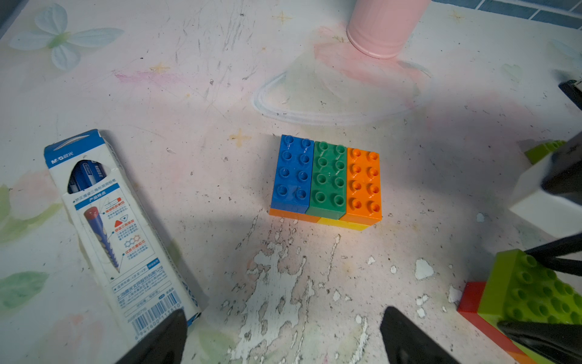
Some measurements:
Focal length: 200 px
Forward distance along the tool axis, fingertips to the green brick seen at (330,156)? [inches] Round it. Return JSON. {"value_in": 5}
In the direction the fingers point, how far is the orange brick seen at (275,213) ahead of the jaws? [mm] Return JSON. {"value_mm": 106}
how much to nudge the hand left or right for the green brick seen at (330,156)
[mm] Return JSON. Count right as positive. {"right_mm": 43}
